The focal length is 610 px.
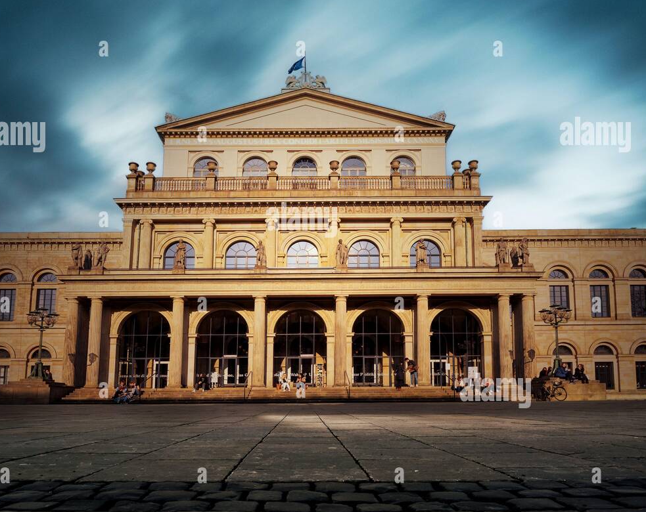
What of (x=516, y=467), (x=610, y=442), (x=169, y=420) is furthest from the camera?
(x=169, y=420)

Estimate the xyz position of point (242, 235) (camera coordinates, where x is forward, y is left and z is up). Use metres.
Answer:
(40.32, 5.41, 1.35)

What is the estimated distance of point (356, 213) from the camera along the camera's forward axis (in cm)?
4036

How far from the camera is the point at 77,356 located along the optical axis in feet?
111

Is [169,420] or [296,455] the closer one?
[296,455]

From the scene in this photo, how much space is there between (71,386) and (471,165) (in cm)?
2862

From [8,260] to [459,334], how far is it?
1269 inches

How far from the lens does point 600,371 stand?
43.3 meters

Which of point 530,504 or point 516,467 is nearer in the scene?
point 530,504

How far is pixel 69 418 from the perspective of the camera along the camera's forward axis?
45.5ft

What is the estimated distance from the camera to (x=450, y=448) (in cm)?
642

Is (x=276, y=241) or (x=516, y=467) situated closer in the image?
(x=516, y=467)

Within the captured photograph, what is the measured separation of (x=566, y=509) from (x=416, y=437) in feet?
15.6

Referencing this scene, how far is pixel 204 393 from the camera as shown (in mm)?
31459

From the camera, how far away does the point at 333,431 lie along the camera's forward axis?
29.6ft

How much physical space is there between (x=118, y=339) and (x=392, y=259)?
17927 millimetres

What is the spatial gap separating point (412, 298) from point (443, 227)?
25.2ft

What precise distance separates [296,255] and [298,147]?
8.57 meters

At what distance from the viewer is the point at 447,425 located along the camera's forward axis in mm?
10696

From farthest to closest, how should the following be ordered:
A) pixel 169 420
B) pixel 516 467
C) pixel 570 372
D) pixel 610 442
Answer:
pixel 570 372, pixel 169 420, pixel 610 442, pixel 516 467

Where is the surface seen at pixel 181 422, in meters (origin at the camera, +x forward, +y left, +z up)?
(11.83, 2.79, -3.26)

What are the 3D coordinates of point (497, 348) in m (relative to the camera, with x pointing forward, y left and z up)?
(35.21, -9.97, -5.28)

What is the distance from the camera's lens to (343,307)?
112 ft
